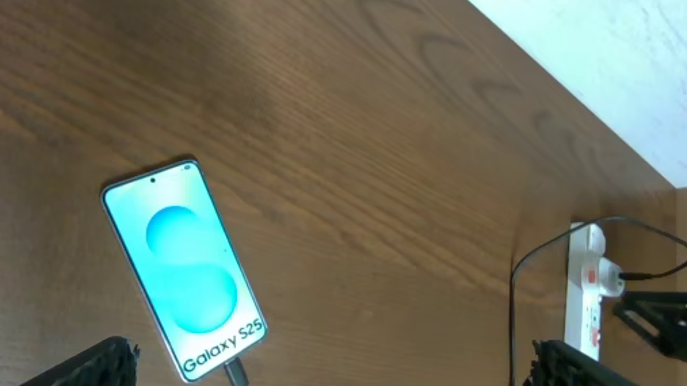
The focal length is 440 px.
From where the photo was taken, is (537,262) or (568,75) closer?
(537,262)

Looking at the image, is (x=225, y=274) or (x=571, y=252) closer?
(x=225, y=274)

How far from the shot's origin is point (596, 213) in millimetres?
724

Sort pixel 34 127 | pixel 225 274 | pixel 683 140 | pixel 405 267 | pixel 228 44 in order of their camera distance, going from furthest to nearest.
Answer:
pixel 683 140 → pixel 405 267 → pixel 228 44 → pixel 225 274 → pixel 34 127

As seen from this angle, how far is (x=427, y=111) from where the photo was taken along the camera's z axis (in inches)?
19.37

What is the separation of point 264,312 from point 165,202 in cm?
11.5

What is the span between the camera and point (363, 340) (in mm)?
401

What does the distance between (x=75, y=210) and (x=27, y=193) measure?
2.7cm

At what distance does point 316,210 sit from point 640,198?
2.469ft

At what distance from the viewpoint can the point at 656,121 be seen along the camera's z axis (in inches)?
29.78

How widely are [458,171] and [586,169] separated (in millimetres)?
328

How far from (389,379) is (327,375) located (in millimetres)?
74

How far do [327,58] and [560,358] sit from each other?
14.21 inches

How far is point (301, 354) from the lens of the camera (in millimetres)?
359

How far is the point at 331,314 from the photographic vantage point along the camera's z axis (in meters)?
0.382

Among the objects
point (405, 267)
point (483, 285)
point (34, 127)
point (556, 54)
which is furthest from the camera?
point (556, 54)

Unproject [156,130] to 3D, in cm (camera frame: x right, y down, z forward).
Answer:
(-13.3, -4.4, 31.1)

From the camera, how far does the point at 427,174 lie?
1.575 feet

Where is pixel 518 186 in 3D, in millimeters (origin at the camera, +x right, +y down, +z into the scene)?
(231, -8, 587)

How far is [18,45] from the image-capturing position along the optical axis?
0.873 ft

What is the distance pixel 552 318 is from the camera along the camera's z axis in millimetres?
602

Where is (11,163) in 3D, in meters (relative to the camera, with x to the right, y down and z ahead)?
(-0.198, -0.018, 0.256)

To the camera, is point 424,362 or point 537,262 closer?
point 424,362
